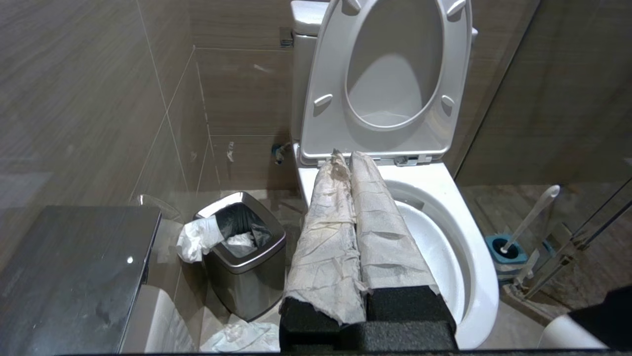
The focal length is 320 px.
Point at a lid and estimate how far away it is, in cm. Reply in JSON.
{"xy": [389, 67], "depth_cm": 73.7}
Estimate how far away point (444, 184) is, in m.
0.807
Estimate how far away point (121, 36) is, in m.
0.459
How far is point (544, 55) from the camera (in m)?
1.010
